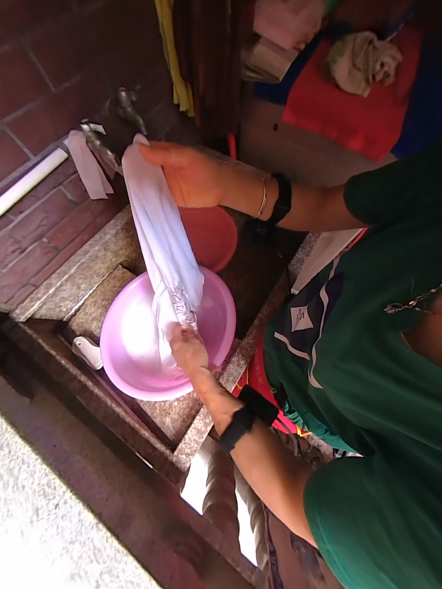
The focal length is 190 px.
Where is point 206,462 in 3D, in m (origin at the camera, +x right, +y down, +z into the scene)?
(-0.064, 0.728, 0.839)

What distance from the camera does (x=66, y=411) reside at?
0.468 meters

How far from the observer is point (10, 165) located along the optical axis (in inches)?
15.08

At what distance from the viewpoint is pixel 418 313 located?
161mm

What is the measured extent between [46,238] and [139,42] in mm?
529

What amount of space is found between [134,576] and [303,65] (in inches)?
46.06

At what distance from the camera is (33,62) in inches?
13.58

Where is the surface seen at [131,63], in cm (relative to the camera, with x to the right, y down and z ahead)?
(-22.6, -58.5, 49.0)

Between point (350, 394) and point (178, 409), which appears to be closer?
point (350, 394)

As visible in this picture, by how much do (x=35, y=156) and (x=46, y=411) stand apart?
22.30 inches

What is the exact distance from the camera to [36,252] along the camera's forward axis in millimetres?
501

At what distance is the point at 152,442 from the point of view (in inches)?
16.50

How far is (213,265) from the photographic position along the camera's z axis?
0.817 meters

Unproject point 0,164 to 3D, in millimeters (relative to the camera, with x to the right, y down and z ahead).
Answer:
(-423, -250, 372)

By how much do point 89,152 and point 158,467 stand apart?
0.697m

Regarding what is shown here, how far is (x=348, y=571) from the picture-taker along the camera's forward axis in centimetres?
16.4

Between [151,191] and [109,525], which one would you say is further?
[109,525]

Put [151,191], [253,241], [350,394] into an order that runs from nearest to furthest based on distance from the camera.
1. [350,394]
2. [151,191]
3. [253,241]

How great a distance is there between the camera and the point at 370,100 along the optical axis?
0.559 metres

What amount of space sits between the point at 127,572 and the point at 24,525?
0.149 metres

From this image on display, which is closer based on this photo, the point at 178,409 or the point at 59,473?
the point at 59,473

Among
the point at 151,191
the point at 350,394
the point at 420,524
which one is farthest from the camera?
the point at 151,191

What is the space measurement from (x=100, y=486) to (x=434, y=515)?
15.71 inches
